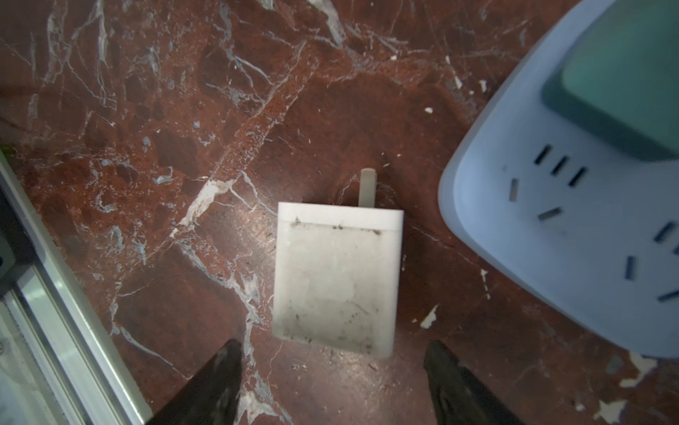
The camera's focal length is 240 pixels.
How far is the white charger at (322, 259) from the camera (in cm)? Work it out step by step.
True size ≈ 5.2 cm
Opposite edges: (275, 256), (399, 265)
Apparent size = sqrt((399 - 275)^2 + (265 - 256)^2) = 124 px
Distance = focal length * true size / apparent size = 240 * 5.2 / 124 = 10.1 cm
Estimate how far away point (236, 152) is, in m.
0.140
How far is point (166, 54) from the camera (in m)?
0.148
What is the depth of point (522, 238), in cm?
8.5
